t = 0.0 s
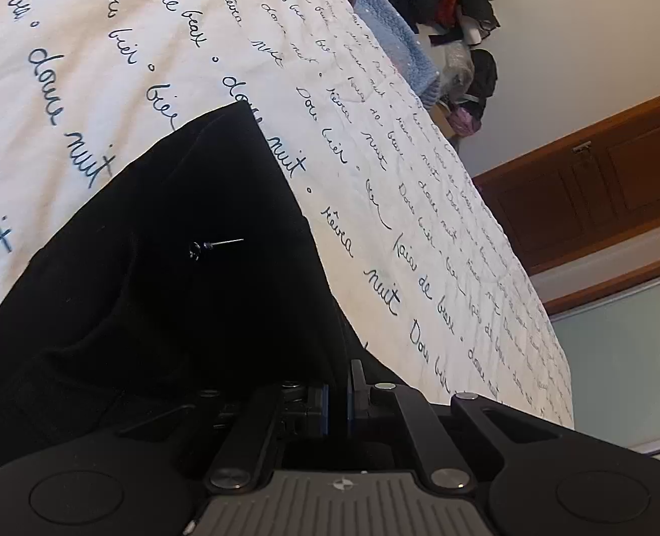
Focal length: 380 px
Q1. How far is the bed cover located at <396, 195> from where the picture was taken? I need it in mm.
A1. 378

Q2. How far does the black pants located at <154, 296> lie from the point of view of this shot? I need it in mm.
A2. 147

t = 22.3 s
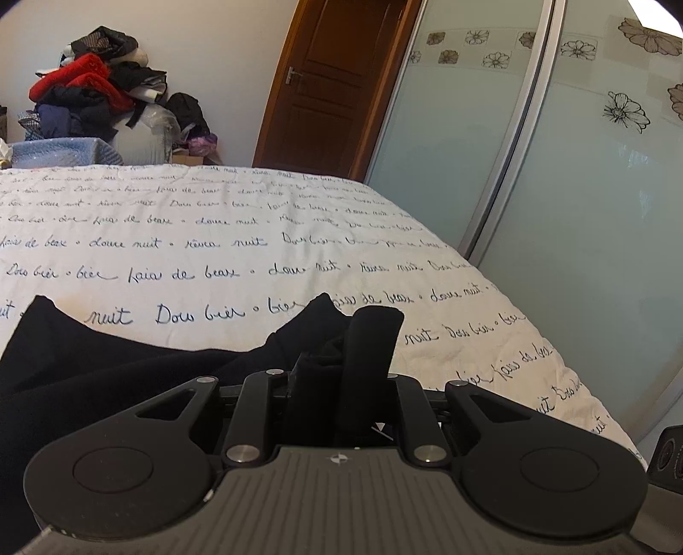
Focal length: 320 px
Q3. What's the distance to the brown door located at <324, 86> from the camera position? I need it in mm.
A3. 2061

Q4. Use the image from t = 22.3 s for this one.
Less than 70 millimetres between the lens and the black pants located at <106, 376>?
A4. No.

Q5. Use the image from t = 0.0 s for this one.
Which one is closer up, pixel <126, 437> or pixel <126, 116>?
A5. pixel <126, 437>

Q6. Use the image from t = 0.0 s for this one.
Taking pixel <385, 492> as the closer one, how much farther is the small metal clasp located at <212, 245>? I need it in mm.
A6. 104

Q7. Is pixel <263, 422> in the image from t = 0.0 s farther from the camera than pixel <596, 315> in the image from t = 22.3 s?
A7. No.

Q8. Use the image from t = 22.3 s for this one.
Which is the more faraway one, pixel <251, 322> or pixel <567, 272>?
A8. pixel <567, 272>

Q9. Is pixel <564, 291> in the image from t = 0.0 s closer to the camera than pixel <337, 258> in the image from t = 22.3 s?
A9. No.

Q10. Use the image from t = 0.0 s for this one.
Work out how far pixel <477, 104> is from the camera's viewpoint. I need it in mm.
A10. 1821

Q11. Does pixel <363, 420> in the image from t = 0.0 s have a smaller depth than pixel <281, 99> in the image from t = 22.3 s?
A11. Yes.

